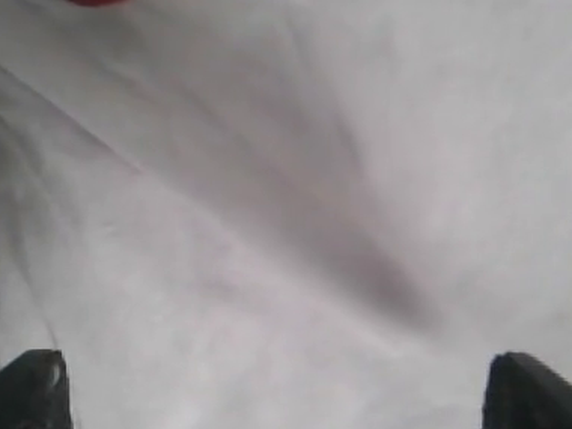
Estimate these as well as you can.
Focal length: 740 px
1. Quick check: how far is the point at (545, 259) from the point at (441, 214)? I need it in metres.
0.028 metres
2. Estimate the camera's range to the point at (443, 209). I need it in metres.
0.162 metres
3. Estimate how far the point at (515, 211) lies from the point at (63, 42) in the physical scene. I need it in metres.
0.106 metres
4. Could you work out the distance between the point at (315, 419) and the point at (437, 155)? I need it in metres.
0.065 metres
